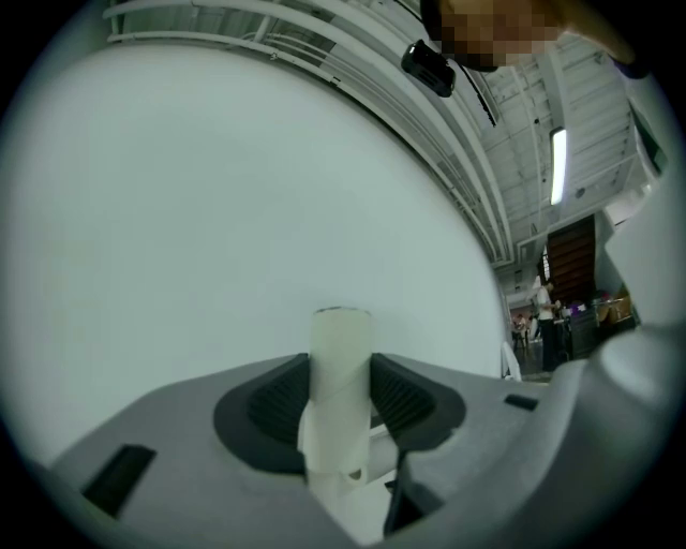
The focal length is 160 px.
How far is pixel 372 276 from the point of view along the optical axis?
356 mm

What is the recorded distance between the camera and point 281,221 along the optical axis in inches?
10.39

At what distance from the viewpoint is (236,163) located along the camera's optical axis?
23.8 centimetres

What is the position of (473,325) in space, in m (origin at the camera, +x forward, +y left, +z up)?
(0.766, -0.746, -0.297)

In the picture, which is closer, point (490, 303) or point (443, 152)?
point (443, 152)

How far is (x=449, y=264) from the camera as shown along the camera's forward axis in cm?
73.7

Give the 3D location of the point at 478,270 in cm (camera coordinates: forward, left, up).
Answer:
(133.8, -133.8, 3.4)

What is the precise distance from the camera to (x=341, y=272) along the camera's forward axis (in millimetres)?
308

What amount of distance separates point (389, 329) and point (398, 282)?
0.422 ft

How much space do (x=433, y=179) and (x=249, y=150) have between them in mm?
1621

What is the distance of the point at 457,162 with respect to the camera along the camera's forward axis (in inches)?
45.51

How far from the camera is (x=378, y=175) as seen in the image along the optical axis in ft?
1.834

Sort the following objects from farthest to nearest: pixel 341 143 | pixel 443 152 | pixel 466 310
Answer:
pixel 443 152
pixel 466 310
pixel 341 143

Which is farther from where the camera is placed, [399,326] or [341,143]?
[341,143]

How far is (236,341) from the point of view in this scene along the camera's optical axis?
0.176 meters

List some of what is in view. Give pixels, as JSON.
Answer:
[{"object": "old roll", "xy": [341, 349]}]

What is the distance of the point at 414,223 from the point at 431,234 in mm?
158

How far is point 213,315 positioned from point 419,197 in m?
0.948
